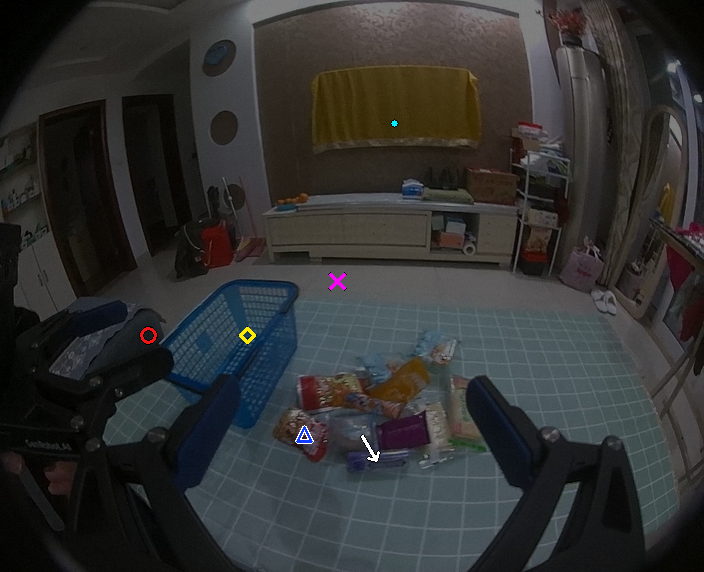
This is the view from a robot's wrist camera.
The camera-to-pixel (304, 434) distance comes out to 331 mm.
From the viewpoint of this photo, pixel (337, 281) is 1565 mm away.
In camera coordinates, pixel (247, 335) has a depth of 528 mm.
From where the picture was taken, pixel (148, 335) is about 685 mm away.
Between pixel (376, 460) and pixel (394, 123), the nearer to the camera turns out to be pixel (376, 460).
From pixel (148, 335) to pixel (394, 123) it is 1719 mm.
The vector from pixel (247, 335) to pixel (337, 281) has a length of 1058 mm.
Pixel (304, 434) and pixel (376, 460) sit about 108 mm from each other.
